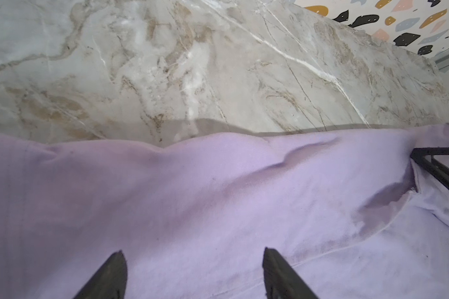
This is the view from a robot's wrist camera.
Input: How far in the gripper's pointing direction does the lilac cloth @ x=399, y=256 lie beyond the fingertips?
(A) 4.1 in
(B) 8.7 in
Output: A
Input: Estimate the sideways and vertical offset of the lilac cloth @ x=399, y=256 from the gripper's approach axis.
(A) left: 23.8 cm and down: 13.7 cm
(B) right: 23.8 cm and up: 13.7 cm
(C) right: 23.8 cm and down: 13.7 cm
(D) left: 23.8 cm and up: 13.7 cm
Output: C
